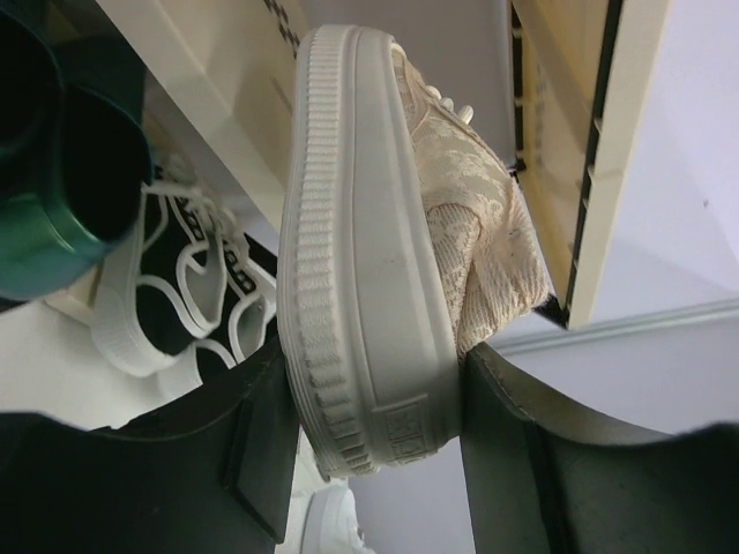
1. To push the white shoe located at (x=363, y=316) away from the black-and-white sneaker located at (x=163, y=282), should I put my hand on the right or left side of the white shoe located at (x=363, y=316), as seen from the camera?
left
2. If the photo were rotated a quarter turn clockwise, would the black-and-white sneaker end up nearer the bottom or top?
top
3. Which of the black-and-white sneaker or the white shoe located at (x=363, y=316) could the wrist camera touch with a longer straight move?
the black-and-white sneaker
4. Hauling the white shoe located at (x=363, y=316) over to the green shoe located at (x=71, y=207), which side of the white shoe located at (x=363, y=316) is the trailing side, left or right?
right
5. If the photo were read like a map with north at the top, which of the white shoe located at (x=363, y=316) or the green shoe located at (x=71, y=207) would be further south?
the white shoe
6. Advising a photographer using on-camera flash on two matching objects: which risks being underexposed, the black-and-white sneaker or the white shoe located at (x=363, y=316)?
the black-and-white sneaker
